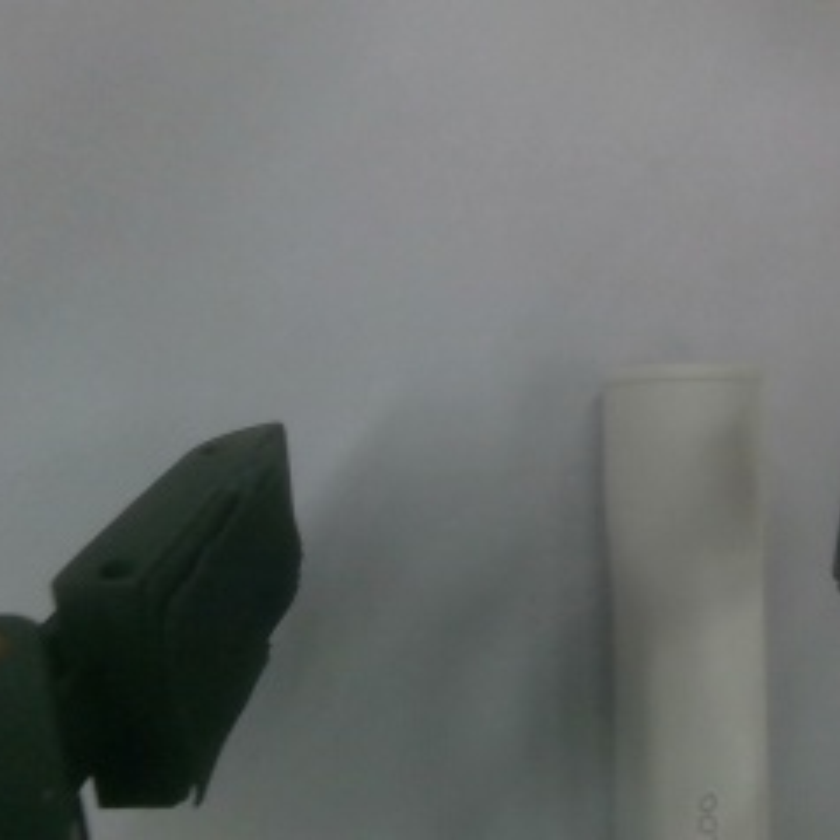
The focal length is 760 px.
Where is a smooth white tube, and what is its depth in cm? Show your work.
Pixel: (680, 411)
Edge pixels: (614, 604), (761, 600)
Apparent span = √((761 - 614)² + (604 - 600)²) = 147 px
Real span ≈ 2.4 cm
Distance = focal length · real span / apparent span = 760 · 2.4 / 147 = 12.4 cm
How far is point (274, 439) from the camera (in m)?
0.09
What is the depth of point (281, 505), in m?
0.09
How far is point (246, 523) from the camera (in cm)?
8.0
